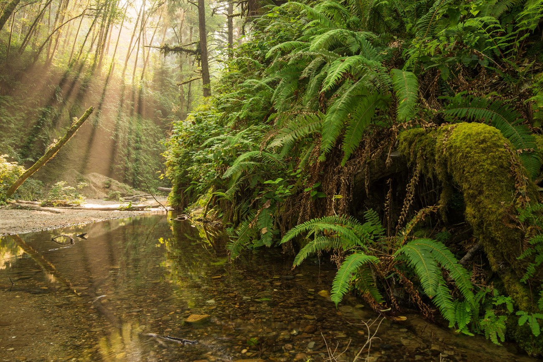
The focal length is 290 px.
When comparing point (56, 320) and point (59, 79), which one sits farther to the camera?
point (59, 79)

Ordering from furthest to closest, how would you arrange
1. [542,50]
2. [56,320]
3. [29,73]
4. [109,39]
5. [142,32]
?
[142,32]
[109,39]
[29,73]
[542,50]
[56,320]

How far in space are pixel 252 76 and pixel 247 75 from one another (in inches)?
25.3

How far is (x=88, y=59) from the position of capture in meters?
22.7

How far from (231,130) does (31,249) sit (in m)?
3.94

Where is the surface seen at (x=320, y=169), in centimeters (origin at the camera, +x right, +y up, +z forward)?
(53, 12, 309)

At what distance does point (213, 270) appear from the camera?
3.38 meters

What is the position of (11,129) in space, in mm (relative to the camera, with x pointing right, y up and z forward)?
(-14841, 2916, 16312)

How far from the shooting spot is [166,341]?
190 cm

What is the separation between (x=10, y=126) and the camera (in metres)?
16.3

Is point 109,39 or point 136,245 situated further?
point 109,39

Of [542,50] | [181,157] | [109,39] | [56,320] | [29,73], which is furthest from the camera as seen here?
[109,39]

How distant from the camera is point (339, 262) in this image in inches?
95.8

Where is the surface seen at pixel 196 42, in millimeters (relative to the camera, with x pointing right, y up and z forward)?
(-3144, 5839, 12070)

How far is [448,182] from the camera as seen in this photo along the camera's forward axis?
2.19 metres

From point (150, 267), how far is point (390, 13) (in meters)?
4.44

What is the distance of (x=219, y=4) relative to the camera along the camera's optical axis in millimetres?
27016

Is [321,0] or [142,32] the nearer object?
[321,0]

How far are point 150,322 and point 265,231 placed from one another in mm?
1622

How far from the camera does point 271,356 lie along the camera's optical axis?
68.3 inches

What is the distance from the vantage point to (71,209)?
10.9 m

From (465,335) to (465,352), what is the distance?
18 cm

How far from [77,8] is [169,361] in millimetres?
28124
